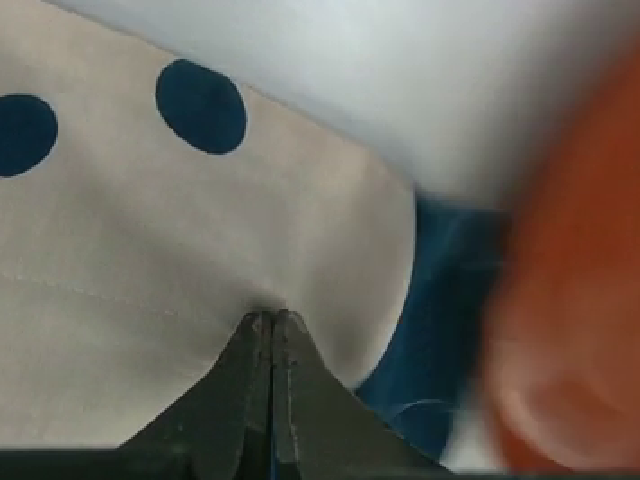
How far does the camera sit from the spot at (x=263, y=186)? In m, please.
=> I'd estimate 0.132 m.
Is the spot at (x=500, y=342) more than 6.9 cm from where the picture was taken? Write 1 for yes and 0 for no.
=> 1
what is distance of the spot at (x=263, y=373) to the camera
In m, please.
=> 0.107 m from the camera.
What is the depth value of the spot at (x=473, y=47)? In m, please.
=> It's roughly 0.134 m from the lens.
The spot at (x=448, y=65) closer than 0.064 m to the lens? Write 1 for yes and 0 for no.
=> 0
